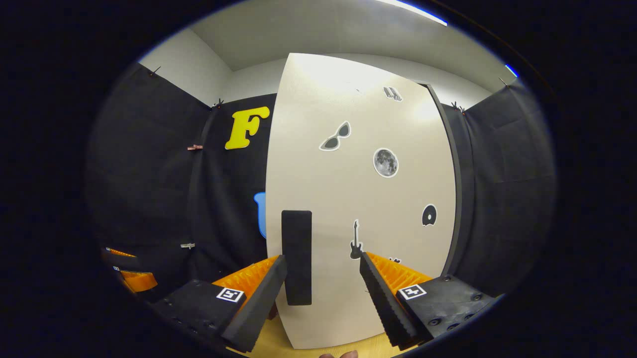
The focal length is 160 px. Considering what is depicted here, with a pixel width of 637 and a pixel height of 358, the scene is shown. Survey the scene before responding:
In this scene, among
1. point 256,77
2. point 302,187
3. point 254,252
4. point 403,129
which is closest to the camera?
point 302,187

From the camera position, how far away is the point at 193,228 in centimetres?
56.4

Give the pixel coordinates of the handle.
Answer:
(296,256)

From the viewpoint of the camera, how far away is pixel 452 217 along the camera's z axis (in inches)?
9.93

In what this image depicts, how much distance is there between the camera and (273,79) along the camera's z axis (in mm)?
936

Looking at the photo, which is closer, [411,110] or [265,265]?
[265,265]

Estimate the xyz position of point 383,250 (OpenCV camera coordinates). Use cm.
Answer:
(10.0, 12.0, 21.3)

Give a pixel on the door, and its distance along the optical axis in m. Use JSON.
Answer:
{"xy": [368, 199], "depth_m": 0.220}

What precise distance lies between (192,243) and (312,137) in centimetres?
81.2

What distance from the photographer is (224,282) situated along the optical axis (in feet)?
0.247

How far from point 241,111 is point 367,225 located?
898 mm

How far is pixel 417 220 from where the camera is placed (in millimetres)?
233

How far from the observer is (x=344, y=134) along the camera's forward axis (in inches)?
8.93

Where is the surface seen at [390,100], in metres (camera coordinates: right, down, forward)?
(0.144, -0.187, 0.259)

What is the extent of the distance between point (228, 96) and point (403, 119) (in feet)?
3.746

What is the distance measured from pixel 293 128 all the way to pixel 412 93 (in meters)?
0.315

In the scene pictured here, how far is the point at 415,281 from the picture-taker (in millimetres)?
71

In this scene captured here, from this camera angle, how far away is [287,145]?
0.684 feet

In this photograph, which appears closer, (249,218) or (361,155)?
(361,155)
